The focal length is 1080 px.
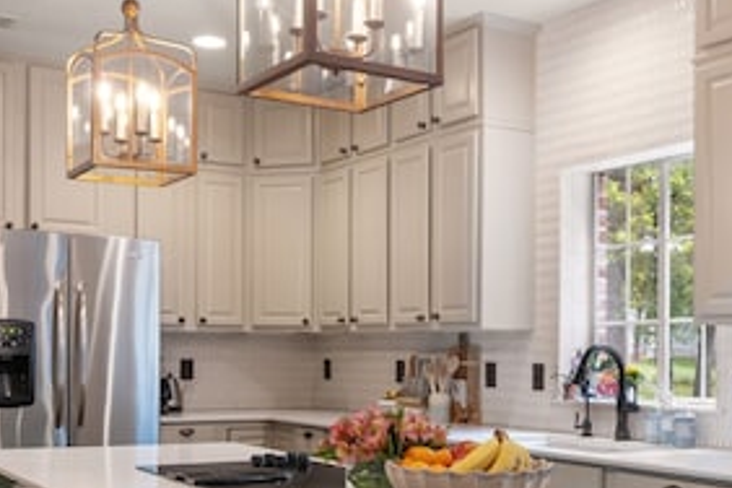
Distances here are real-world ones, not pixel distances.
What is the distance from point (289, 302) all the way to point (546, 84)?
1997mm

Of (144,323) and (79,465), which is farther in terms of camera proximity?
(144,323)

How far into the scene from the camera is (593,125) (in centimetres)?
458

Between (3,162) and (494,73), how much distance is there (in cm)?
248

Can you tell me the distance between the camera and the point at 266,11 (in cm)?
228

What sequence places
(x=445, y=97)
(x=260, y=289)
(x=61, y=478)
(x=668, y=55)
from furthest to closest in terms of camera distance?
1. (x=260, y=289)
2. (x=445, y=97)
3. (x=668, y=55)
4. (x=61, y=478)

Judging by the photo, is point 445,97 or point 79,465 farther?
point 445,97

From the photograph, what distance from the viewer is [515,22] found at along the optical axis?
4.89 metres

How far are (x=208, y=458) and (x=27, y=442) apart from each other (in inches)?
68.1

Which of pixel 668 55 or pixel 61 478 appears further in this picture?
pixel 668 55

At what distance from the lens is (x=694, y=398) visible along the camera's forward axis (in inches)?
165

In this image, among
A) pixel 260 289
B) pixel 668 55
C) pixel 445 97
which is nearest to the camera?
pixel 668 55

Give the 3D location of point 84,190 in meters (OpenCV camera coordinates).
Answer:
(-1.46, -0.27, 5.73)

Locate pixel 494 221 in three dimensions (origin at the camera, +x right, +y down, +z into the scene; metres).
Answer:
(0.57, -0.09, 4.79)

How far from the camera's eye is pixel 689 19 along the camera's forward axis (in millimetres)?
4167

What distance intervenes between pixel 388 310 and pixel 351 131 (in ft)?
3.38

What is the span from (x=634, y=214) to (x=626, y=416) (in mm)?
890

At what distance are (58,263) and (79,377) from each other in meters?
0.53

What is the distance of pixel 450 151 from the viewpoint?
16.3 feet

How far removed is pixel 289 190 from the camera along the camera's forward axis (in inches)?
242

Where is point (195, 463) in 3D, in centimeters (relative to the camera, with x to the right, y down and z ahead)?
(-52, 67, 328)

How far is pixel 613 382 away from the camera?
14.6ft

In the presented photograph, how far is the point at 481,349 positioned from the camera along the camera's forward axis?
5181 mm
